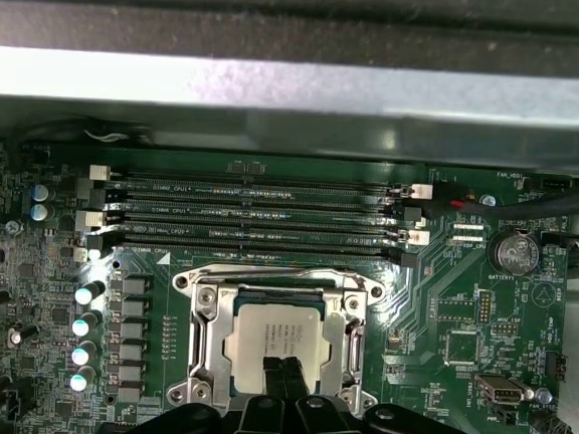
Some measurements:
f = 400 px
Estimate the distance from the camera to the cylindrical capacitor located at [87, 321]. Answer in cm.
18.4 cm.
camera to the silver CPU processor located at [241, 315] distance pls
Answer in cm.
18.4 cm.
